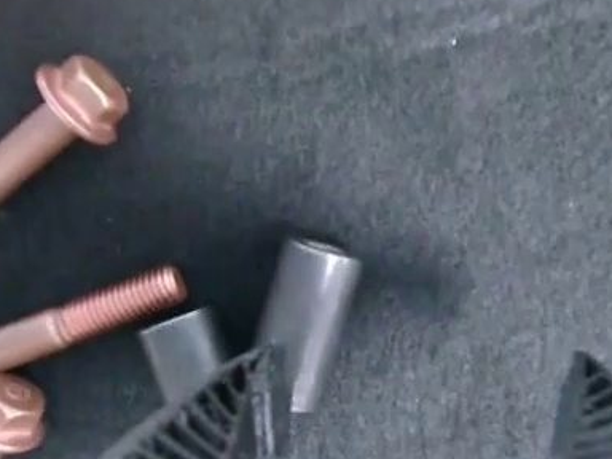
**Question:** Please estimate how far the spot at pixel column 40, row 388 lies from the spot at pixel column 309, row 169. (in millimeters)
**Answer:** ~86 millimeters

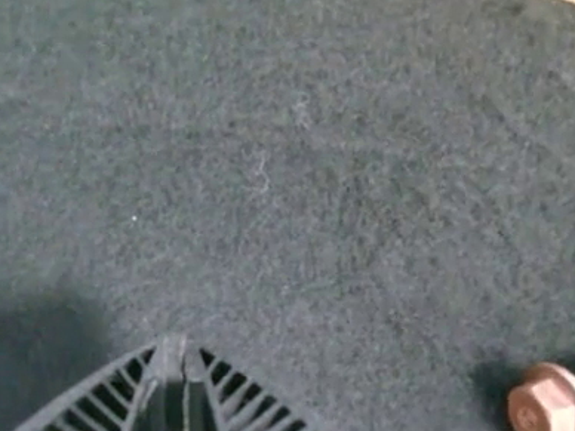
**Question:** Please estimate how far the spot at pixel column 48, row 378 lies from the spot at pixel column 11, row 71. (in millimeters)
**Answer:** ~81 millimeters

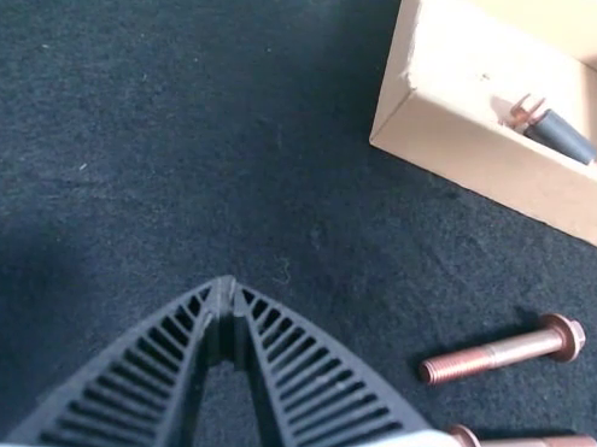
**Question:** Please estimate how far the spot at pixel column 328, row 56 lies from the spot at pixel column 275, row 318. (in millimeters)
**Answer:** ~214 millimeters

